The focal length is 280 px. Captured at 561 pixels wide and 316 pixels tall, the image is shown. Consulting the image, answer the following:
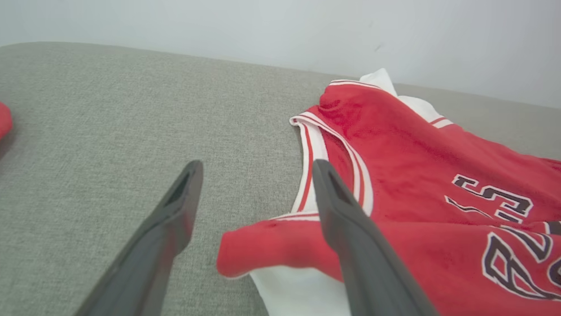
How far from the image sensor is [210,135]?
23.8cm

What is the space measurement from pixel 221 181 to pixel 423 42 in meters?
0.517

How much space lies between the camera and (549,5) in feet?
1.668

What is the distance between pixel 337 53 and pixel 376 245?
522 mm

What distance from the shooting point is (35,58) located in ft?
0.980

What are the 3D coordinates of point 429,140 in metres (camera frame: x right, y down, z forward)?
(0.137, -0.016, 0.262)

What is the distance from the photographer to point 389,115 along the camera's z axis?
0.270 metres

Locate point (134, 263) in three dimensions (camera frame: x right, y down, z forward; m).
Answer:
(-0.036, 0.026, 0.063)

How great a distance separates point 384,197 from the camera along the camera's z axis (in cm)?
22.4

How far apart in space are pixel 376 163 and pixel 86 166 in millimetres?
238

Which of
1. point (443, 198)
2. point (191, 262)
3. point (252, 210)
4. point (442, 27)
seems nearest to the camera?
point (191, 262)

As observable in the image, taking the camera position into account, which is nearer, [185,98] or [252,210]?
[252,210]

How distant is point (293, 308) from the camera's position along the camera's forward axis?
15.1 centimetres

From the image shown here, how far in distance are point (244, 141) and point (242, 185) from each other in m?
0.051

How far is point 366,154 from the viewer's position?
0.839 feet

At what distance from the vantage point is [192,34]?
0.483m

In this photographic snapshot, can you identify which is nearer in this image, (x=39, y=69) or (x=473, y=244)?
(x=473, y=244)

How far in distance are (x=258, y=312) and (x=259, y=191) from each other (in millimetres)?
82

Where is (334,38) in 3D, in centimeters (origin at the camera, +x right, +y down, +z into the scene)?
(10.1, -22.2, 51.8)

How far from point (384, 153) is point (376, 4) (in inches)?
13.88

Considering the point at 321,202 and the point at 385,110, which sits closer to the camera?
the point at 321,202

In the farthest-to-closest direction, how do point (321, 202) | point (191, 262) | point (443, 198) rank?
point (443, 198), point (191, 262), point (321, 202)

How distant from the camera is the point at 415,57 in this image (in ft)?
1.829
